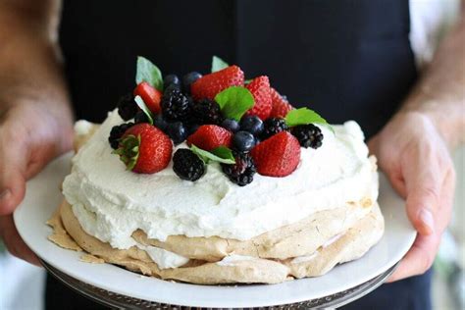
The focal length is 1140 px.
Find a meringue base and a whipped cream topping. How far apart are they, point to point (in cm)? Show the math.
Meringue base: pixel (233, 269), depth ≈ 77.9 cm
Whipped cream topping: pixel (213, 193), depth ≈ 79.9 cm
Offset across the image ≈ 5.3 cm
Depth offset = 79.9 − 77.9 = 2.0 cm
Straight-line distance = √(offset across the image² + depth offset²) = √(5.3² + 2.0²) = 5.7 cm
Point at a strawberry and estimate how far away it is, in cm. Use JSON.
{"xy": [144, 149], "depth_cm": 80.6}
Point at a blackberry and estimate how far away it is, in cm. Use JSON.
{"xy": [240, 170], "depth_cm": 79.7}
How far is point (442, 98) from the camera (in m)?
1.05
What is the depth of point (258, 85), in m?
0.85
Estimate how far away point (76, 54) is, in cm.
107.0
